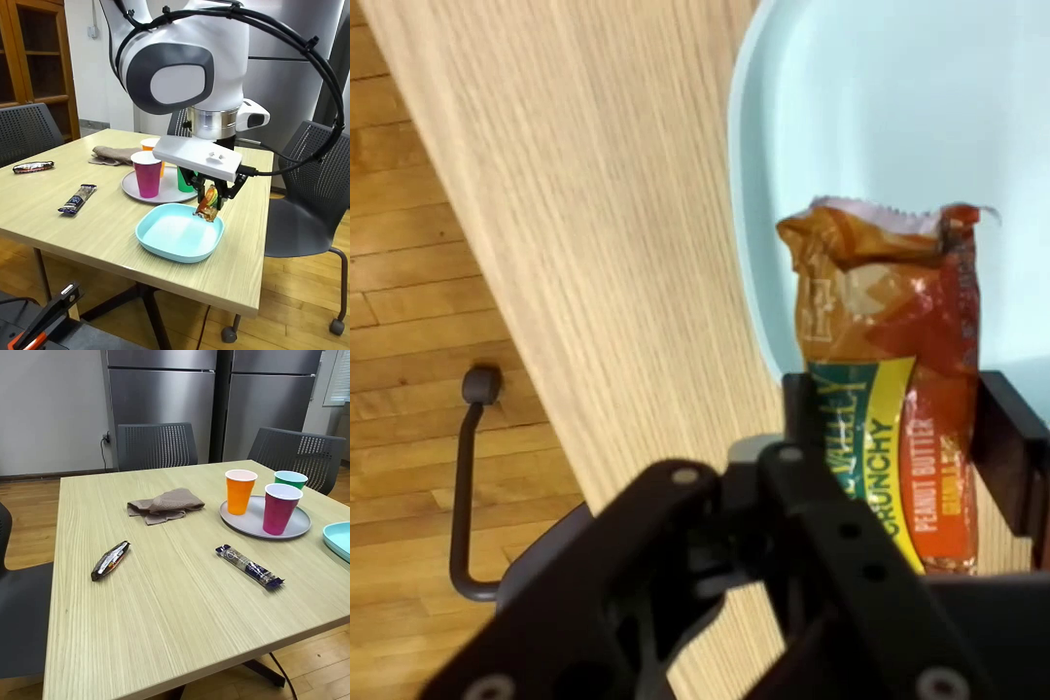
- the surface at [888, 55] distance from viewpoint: 21.5 centimeters
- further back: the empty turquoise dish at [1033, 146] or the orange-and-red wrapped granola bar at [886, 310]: the empty turquoise dish
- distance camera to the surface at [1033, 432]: 13.2 centimeters
